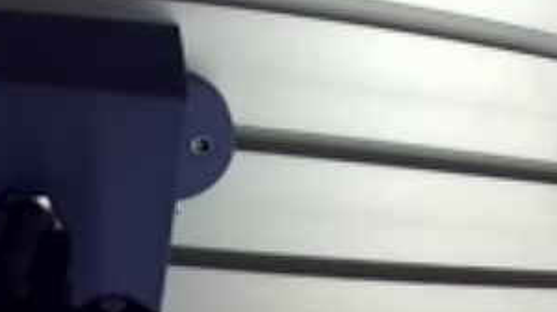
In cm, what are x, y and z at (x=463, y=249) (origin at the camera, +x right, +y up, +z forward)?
(7.6, -3.7, 28.2)

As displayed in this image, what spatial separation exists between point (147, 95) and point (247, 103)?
7.9 cm

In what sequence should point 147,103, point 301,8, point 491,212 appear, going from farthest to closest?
point 491,212
point 301,8
point 147,103

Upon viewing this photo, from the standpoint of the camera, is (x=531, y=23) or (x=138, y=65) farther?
(x=531, y=23)

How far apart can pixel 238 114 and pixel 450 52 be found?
78 millimetres

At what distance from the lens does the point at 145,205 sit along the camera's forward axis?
17.4 cm

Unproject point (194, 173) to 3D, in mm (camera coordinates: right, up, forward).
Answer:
(-28, -6, 237)

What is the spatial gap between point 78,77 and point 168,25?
0.197 feet

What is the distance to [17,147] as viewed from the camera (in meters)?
0.162

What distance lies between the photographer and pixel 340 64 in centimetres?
24.0

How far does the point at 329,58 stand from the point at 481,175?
3.16 inches

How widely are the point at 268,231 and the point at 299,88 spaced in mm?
56

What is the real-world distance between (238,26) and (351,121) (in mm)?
53

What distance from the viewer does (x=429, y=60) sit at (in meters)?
0.245

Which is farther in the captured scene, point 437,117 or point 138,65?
point 437,117

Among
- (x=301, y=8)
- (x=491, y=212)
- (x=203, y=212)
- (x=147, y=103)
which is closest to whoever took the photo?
(x=147, y=103)

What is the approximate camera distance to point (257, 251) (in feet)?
0.872

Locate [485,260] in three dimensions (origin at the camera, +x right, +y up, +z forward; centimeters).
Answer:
(8.7, -4.3, 28.6)

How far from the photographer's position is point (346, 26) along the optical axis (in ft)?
0.771

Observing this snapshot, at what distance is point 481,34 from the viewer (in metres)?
0.249

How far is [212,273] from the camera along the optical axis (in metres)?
0.269

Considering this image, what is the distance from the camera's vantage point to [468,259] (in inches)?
11.18

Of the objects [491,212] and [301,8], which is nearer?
[301,8]
